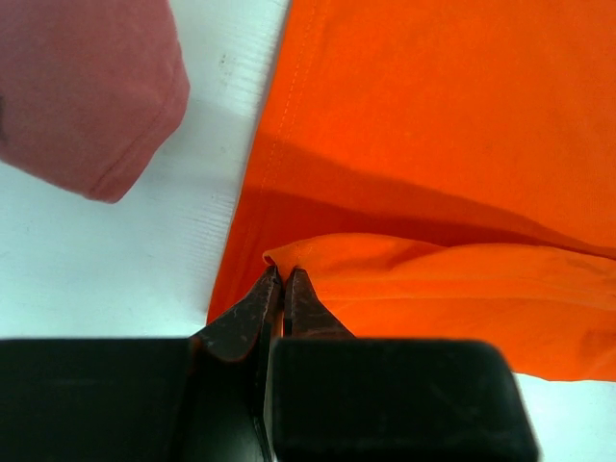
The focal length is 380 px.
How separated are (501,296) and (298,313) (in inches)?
8.59

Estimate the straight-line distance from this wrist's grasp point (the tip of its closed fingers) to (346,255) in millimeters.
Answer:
68

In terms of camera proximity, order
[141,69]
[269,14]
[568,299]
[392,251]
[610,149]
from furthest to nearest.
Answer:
[568,299]
[610,149]
[392,251]
[269,14]
[141,69]

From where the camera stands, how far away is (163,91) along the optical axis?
6.13 inches

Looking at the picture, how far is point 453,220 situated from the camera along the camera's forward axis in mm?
247

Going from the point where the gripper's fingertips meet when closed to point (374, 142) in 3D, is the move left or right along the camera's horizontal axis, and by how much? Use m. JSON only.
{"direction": "right", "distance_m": 0.048}

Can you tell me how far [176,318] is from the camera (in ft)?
0.778

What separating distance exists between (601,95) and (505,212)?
8.9 centimetres

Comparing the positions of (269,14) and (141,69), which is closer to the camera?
(141,69)

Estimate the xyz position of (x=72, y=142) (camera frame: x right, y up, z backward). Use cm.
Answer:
(-7.9, 3.2, -13.0)

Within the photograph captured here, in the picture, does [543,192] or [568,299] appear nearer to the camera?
[543,192]

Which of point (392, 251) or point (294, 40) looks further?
point (392, 251)

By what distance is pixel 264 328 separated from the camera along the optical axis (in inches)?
3.48

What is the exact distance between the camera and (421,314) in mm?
260

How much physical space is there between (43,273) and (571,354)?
0.377m

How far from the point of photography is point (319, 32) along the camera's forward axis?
7.52 inches

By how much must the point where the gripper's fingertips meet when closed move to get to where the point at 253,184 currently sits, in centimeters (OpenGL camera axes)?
(-2.1, 4.5, -6.5)

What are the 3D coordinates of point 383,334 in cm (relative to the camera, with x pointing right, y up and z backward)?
(5.8, -7.0, -26.3)

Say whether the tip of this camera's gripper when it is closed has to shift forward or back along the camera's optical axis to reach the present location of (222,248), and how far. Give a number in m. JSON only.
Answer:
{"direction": "forward", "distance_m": 0.077}

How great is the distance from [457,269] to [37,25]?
9.19 inches

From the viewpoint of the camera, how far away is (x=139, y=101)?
0.472 feet

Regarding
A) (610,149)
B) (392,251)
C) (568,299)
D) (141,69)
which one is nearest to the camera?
(141,69)

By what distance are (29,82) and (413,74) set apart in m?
0.178

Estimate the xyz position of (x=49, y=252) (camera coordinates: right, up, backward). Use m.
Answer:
(-0.139, -0.010, -0.207)

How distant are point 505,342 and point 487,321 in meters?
0.029

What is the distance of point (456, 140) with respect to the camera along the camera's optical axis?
0.743 ft

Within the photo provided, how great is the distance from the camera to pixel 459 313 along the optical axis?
0.265 meters
